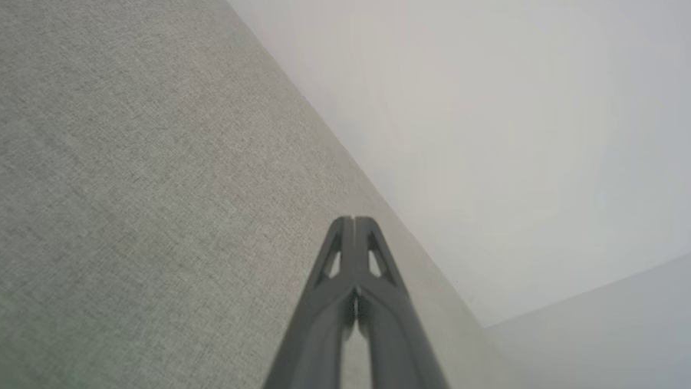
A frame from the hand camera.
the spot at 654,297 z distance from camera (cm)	77.5
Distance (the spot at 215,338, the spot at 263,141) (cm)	15.7
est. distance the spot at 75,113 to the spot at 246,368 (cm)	15.6
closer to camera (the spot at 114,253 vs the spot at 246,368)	spot at 114,253
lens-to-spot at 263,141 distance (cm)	30.4
